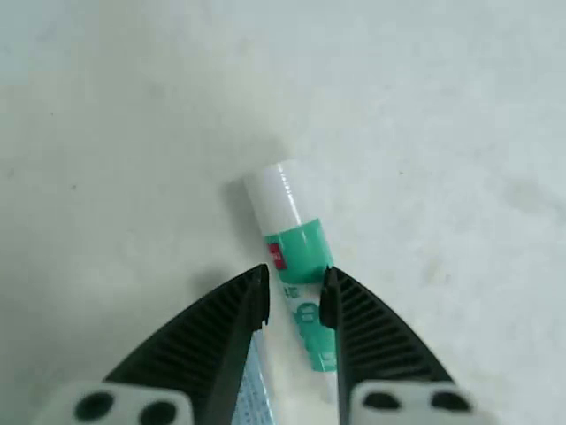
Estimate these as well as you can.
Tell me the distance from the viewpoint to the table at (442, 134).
15.9 cm
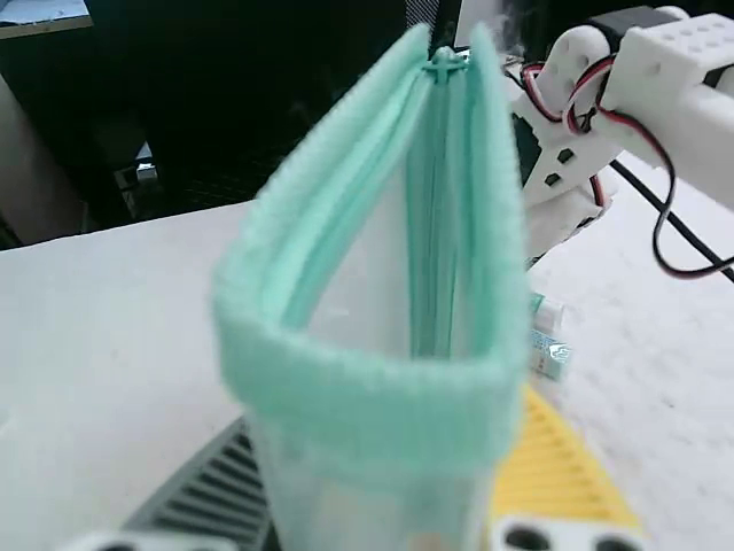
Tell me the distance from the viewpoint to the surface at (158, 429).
29.6 cm
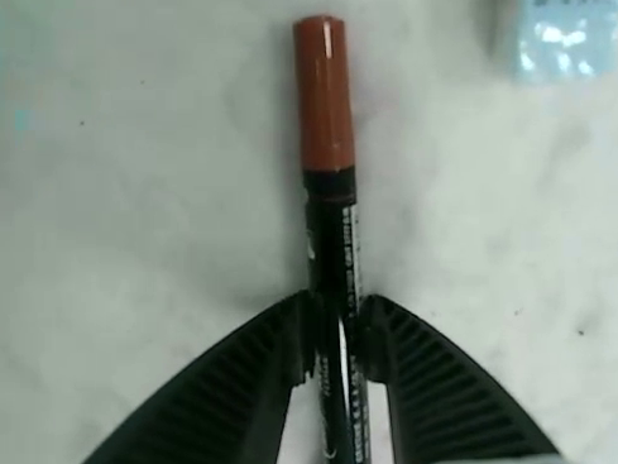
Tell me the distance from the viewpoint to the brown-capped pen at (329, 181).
12.2 cm
